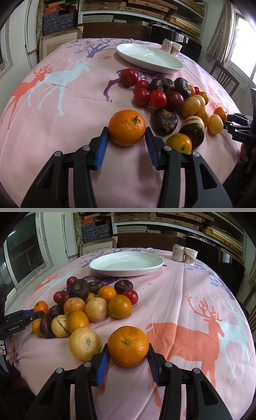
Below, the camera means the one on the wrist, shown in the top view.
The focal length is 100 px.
Tell me if the small orange near (127, 127) is wider than 0.9 inches. Answer yes or no.

Yes

Estimate the distance from the camera to the small orange near (127, 127). In inches, please. A rough figure will do.

Maybe 4 inches.

